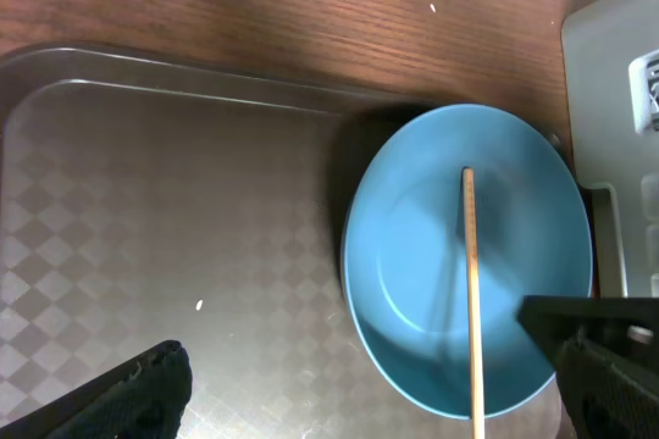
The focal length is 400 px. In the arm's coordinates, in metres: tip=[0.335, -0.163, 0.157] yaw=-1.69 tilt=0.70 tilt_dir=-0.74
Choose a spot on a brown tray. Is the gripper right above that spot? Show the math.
Brown tray: pixel (170, 170)
Where the gripper would land: (250, 296)
Offset right in the picture: about -0.048 m
Offset up in the picture: about 0.074 m
Picture right, in the arm's axes = (cos(yaw), sin(yaw)) = (cos(-1.69), sin(-1.69)) = (-0.119, -0.993)
Picture up, in the arm's axes = (-sin(yaw), cos(yaw)) = (0.993, -0.119)
Move = offset right * picture right + offset up * picture up = -0.048 * (-0.119, -0.993) + 0.074 * (0.993, -0.119) = (0.079, 0.039) m
New position = tip + move = (0.335, -0.163) + (0.079, 0.039) = (0.414, -0.124) m
Length of the move = sqrt(0.079^2 + 0.039^2) = 0.088 m
Lined up (within 0.02 m)? 0.088 >= 0.02, so no
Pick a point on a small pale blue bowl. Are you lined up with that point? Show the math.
Small pale blue bowl: pixel (404, 243)
Where the gripper would land: (250, 296)
Offset right in the picture: about 0.104 m
Offset up in the picture: about 0.036 m
Picture right, in the arm's axes = (cos(yaw), sin(yaw)) = (cos(-1.69), sin(-1.69)) = (-0.119, -0.993)
Picture up, in the arm's axes = (-sin(yaw), cos(yaw)) = (0.993, -0.119)
Move = offset right * picture right + offset up * picture up = 0.104 * (-0.119, -0.993) + 0.036 * (0.993, -0.119) = (0.023, -0.108) m
New position = tip + move = (0.335, -0.163) + (0.023, -0.108) = (0.358, -0.271) m
Length of the move = sqrt(0.023^2 + (-0.108)^2) = 0.110 m
Lined up (within 0.02 m)? 0.110 >= 0.02, so no
